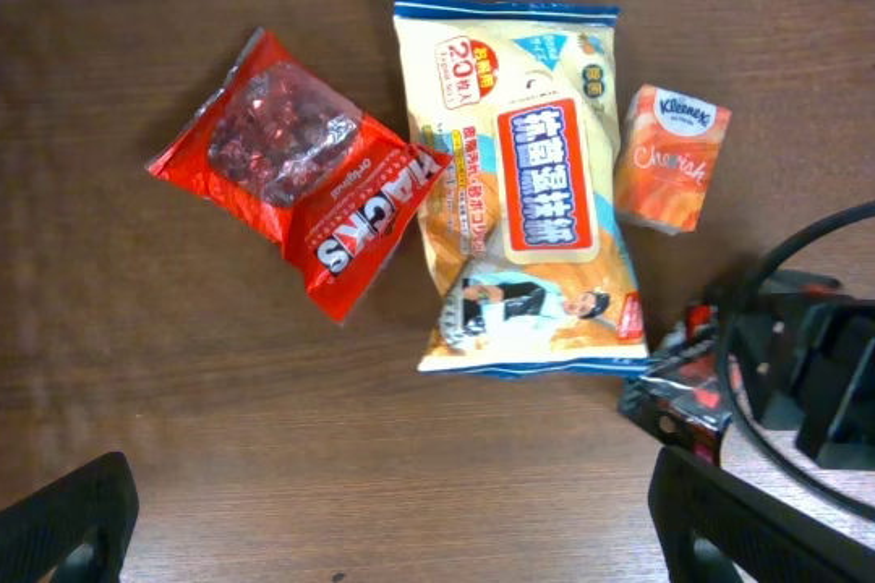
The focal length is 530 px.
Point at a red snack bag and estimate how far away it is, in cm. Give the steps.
Position in the image: (282, 153)
Opposite edges: (213, 95), (397, 242)
Apparent size = √((397 − 213)² + (242 − 95)²) = 236 px
True size ≈ 13.8 cm
Depth = focal length × true size ÷ apparent size = 530 × 13.8 ÷ 236 = 31.0 cm
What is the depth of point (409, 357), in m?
0.334
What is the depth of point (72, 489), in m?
0.078
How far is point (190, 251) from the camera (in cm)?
33.7
